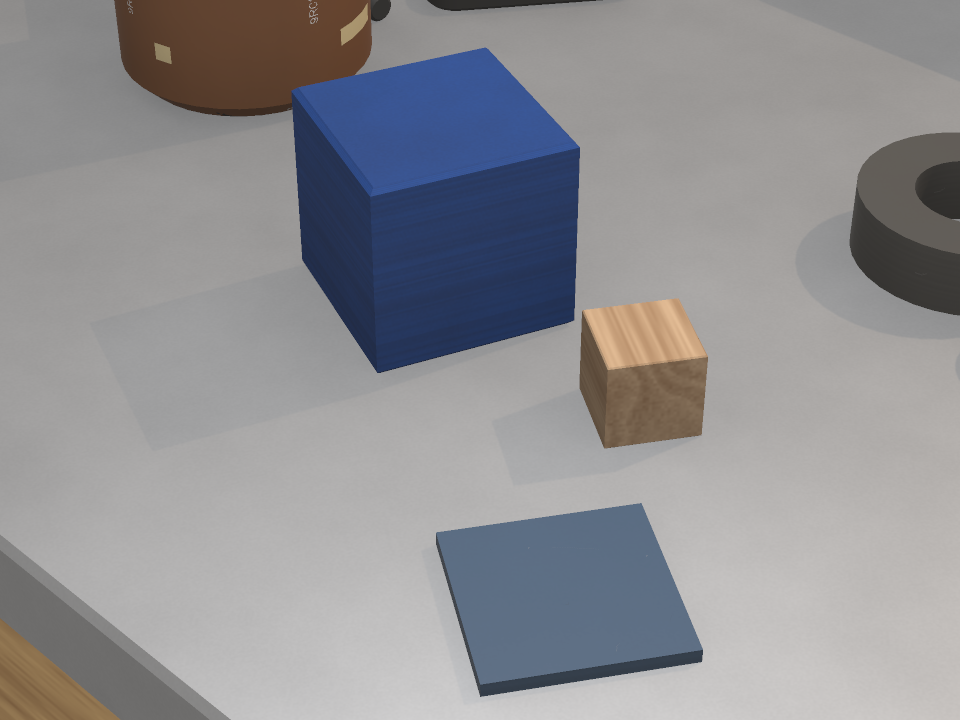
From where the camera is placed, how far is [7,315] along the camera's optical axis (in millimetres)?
531

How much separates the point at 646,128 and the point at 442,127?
4.88 inches

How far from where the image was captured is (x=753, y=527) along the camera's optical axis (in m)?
0.464

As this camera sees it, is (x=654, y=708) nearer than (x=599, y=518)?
Yes

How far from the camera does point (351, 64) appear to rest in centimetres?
61.9

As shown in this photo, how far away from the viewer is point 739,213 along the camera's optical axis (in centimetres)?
57.1

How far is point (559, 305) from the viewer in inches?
20.54

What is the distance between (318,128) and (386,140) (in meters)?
0.020

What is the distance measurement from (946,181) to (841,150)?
1.80 inches

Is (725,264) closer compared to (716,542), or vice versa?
(716,542)

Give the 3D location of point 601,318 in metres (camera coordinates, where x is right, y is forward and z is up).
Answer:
(0.029, 0.488, 0.010)

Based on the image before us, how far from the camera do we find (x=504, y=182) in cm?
49.2

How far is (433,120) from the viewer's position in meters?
0.503

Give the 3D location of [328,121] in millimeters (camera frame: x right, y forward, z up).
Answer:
(-38, 503, 59)

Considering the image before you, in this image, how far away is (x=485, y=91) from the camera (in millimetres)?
515

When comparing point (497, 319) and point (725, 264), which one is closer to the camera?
point (497, 319)

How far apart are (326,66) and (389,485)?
0.180 m
